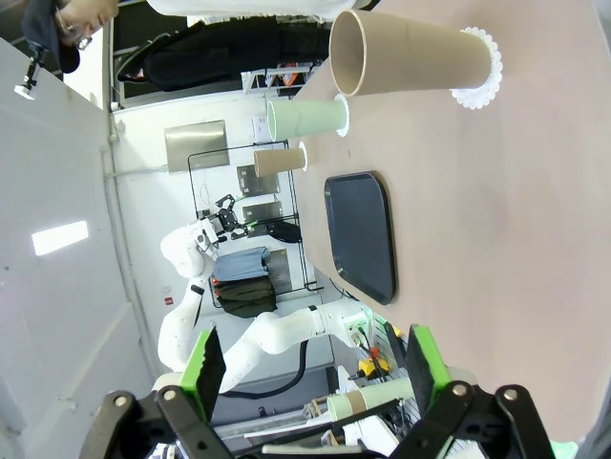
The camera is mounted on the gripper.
[INFO] the spot at [32, 277] camera depth (m): 1.94
[INFO] d(the spot at [170, 175], the spot at [590, 199]) (m): 4.60
[INFO] 3D distance between the spot at [247, 407] and the spot at [32, 277] (m): 4.10
[INFO] distance from camera to the spot at [590, 199] (m): 0.23
[INFO] measured distance the spot at [85, 187] to the spot at [363, 430] (m): 3.51
[INFO] sensor-to-spot at [363, 430] distance (m): 1.19
[INFO] camera distance the spot at [247, 407] minus the spot at [85, 187] (m): 1.91
[INFO] the spot at [170, 175] vs the spot at [60, 253] farther: spot at [170, 175]
